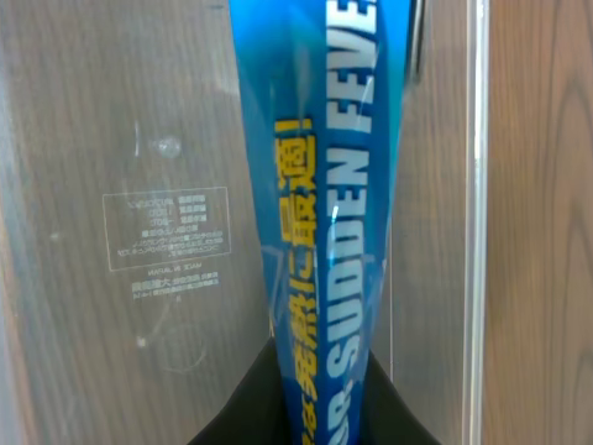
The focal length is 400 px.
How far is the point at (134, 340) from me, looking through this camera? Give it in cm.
16.5 centimeters.
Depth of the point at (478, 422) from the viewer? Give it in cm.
28.7 centimeters.
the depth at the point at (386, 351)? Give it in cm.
23.4 centimeters.
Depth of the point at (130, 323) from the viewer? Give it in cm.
16.3 centimeters.
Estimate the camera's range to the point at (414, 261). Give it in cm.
23.8 centimeters.
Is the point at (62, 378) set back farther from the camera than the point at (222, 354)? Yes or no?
No.
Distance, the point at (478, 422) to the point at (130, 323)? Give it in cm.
25.9 centimeters.
